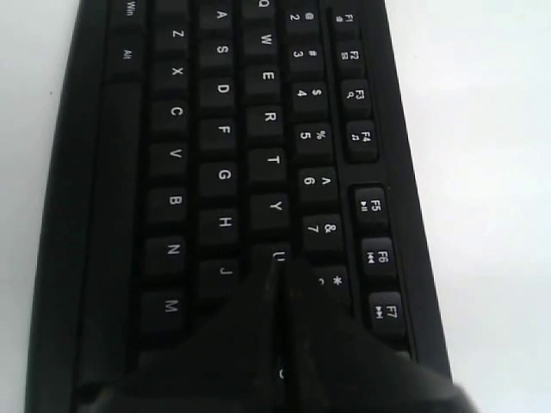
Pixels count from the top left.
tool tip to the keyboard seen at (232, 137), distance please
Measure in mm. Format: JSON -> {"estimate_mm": 76}
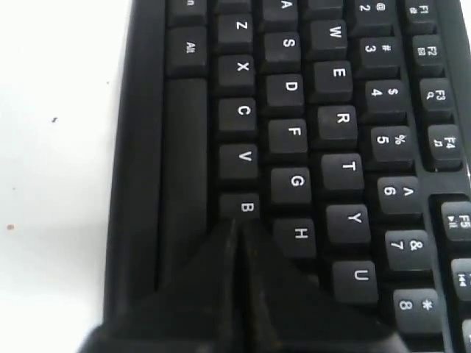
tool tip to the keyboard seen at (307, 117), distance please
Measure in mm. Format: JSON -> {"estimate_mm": 62}
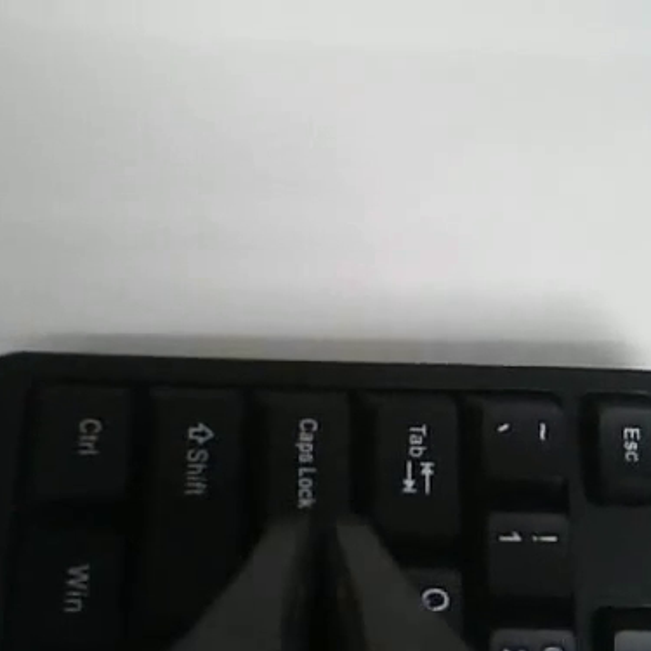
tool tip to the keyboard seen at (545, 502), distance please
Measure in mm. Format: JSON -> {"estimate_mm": 51}
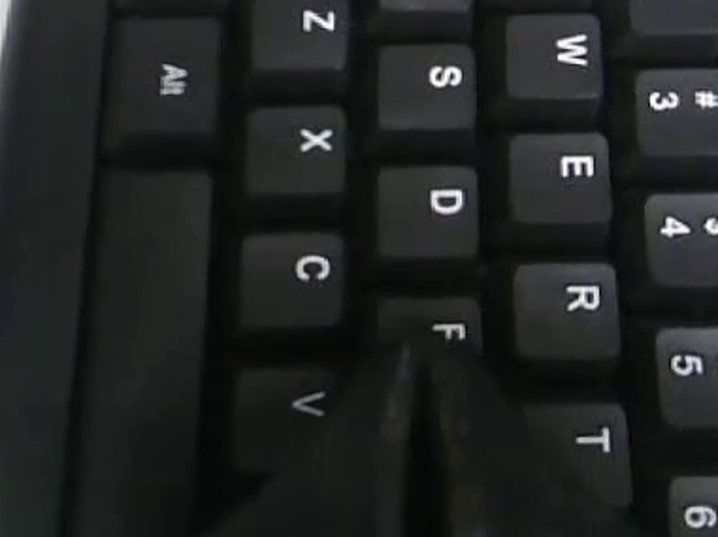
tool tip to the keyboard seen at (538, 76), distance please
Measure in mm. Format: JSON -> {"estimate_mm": 58}
